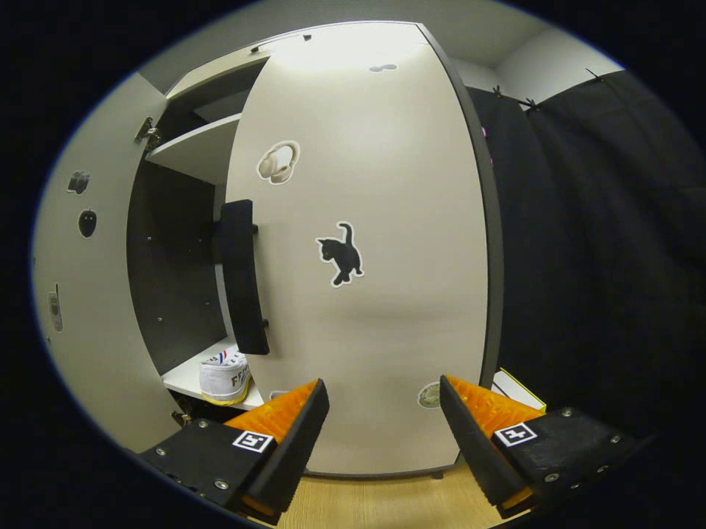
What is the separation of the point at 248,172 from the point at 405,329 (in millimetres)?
230

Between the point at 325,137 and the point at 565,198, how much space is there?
0.91 metres

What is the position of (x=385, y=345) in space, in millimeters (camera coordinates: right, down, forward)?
(29, 86, 207)

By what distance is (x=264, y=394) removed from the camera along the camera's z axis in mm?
220

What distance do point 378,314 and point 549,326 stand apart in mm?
811

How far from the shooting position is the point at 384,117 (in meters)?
0.19

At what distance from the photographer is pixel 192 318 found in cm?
40.9

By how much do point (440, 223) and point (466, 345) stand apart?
0.456 ft

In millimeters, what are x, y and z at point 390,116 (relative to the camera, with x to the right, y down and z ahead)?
(33, -172, 192)

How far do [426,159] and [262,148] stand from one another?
16.3cm

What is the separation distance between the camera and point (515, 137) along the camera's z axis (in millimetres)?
617

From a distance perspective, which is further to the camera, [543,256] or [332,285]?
[543,256]

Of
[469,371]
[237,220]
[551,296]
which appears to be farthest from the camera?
[551,296]

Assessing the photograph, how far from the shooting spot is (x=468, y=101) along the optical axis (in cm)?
18.2

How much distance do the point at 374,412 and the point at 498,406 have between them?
178 mm

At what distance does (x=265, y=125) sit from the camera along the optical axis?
0.652 feet

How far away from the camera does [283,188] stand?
0.20 m

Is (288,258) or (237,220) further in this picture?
(288,258)

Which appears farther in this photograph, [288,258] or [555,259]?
[555,259]

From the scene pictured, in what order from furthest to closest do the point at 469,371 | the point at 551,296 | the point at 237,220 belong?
the point at 551,296 → the point at 469,371 → the point at 237,220

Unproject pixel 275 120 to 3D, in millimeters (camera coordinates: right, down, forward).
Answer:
(-89, -175, 198)

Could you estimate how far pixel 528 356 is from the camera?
1.979 ft

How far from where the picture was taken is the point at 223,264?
0.17 metres
